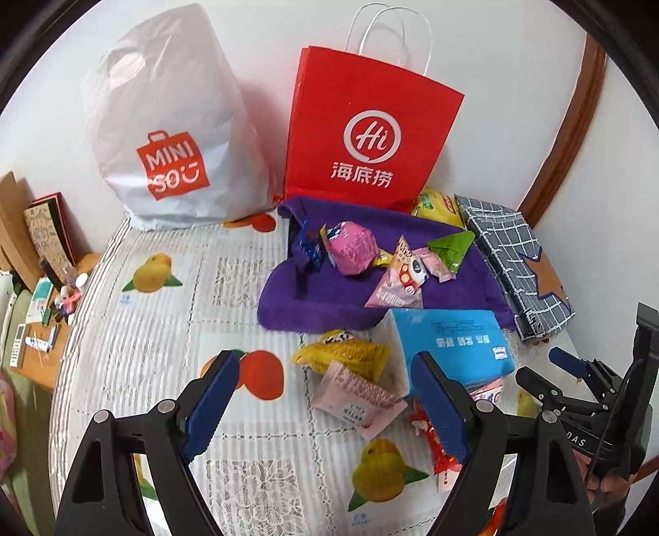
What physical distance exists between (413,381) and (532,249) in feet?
1.928

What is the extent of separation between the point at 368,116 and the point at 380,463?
0.406 meters

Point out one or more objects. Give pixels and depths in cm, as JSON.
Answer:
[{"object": "pink cartoon sachet", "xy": [398, 284], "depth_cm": 28.6}, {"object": "glossy pink pouch", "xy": [350, 247], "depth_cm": 29.5}, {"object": "pyramid-shaped green packet", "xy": [451, 247], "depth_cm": 34.4}, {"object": "white plastic bag", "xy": [173, 123], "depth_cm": 20.4}, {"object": "yellow crinkly packet", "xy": [346, 355], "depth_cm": 21.2}, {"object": "red paper bag", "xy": [371, 123], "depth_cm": 29.5}]

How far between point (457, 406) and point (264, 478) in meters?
0.183

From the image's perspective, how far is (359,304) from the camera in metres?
0.305

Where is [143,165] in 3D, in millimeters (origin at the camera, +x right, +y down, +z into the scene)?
(-239, -158, 241)

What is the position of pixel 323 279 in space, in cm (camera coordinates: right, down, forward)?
(-0.2, -0.8, 31.8)

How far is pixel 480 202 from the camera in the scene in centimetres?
48.3

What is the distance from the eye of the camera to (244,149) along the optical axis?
28.4 centimetres

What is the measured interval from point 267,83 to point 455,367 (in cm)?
46.9

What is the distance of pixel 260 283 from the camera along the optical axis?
0.985 feet

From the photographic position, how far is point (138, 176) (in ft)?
0.815

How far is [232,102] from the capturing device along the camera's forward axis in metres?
0.227

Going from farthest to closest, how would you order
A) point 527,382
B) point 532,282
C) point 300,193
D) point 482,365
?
point 532,282
point 300,193
point 482,365
point 527,382

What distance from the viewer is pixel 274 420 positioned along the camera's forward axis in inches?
7.98

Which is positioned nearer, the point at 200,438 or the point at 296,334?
the point at 200,438

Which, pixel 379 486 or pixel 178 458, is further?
pixel 379 486

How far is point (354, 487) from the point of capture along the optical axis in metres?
0.170
